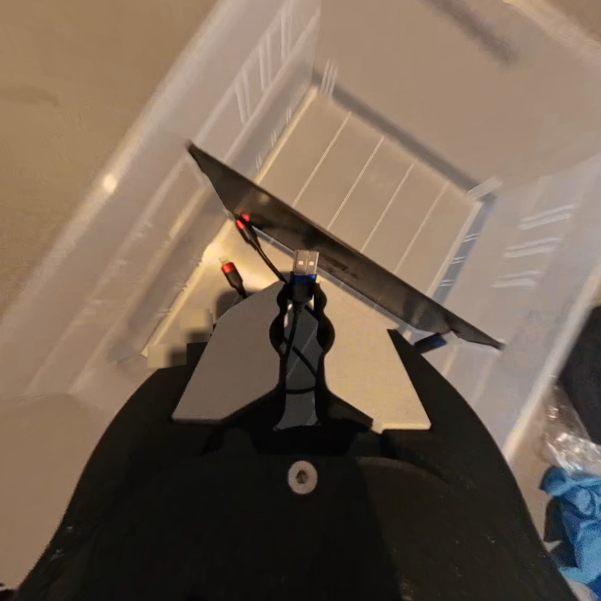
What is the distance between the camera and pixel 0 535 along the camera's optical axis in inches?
7.22

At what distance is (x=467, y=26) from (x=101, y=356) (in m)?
0.28

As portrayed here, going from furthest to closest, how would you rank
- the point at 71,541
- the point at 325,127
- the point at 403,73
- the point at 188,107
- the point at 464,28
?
1. the point at 325,127
2. the point at 403,73
3. the point at 464,28
4. the point at 188,107
5. the point at 71,541

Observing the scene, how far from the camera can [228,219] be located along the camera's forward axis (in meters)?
0.21

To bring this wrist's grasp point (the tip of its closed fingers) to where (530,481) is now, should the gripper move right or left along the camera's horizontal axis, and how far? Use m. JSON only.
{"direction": "right", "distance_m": 0.213}

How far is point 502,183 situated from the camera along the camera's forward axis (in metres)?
0.20

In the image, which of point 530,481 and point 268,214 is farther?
point 530,481

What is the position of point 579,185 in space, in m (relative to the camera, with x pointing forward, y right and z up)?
(0.155, 0.172, 0.071)

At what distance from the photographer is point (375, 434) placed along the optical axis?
62mm

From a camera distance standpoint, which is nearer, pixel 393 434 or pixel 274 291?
pixel 393 434

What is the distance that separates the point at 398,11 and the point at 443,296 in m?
0.19

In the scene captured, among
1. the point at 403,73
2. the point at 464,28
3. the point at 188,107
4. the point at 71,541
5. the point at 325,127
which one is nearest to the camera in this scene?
the point at 71,541

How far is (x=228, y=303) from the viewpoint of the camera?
0.671 feet

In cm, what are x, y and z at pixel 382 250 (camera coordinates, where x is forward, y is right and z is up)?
(21.7, 7.1, 4.3)

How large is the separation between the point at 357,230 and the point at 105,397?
0.21 metres

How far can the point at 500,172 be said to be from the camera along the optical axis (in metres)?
0.20

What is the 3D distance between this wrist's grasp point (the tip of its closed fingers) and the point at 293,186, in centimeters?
11.0

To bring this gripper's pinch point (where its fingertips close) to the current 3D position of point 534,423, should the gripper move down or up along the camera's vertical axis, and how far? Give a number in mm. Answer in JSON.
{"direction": "down", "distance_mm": 123}

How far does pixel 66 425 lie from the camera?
19.0 cm

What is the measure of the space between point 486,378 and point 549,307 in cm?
4.9

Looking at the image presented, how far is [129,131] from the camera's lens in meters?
0.20

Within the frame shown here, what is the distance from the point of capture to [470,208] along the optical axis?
8.93 inches

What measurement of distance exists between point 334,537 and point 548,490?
32.0 cm

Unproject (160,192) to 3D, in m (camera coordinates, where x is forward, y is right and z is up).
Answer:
(0.126, -0.070, 0.054)

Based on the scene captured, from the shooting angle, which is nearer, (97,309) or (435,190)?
(97,309)

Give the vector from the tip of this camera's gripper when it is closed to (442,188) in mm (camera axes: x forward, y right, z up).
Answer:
(81, 126, 92)

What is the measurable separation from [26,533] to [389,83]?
42.6 centimetres
